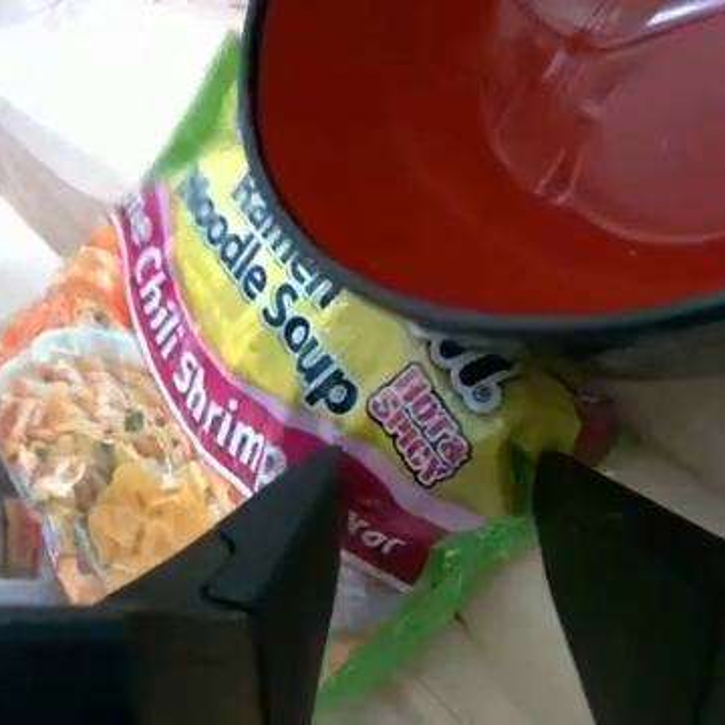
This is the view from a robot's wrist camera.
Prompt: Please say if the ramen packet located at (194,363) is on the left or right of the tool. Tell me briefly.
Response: The ramen packet located at (194,363)? left.

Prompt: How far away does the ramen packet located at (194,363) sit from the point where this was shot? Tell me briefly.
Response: 132 mm or so.

